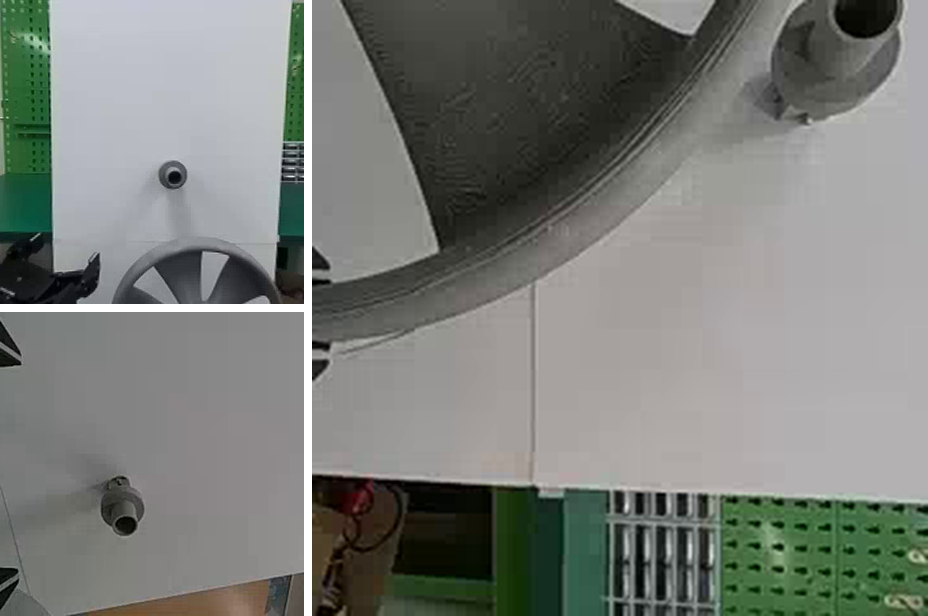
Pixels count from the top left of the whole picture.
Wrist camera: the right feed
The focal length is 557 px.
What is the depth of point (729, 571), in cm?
123.1
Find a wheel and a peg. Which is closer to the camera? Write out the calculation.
Wheel: at (519, 253), depth ≈ 12.1 cm
Peg: at (837, 59), depth ≈ 30.7 cm
Depths: 12.1 < 30.7
Closer: wheel
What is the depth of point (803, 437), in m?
0.399
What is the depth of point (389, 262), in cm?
44.8
